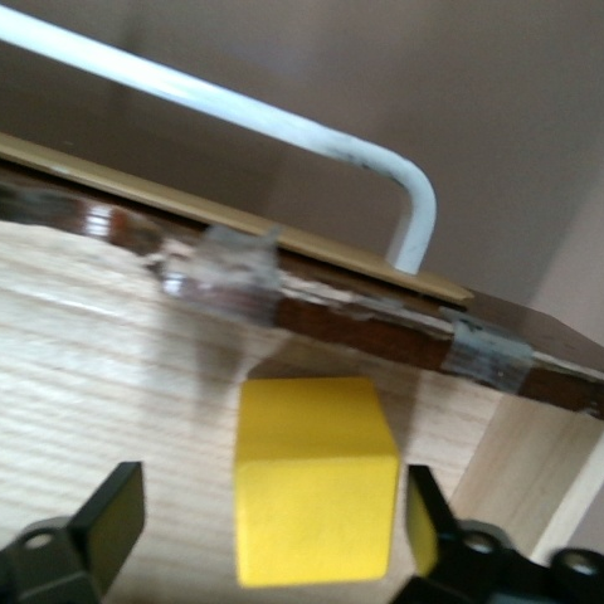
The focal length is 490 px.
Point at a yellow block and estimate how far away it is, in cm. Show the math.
Location: (317, 462)
Edge pixels: (236, 483), (397, 479)
Apparent size = sqrt((397 - 236)**2 + (483 - 479)**2) = 161 px
Real size ~ 5.0 cm
Depth = focal length * real size / apparent size = 490 * 5.0 / 161 = 15.2 cm
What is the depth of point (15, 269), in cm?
17.5
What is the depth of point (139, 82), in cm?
12.6
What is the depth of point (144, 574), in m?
0.23
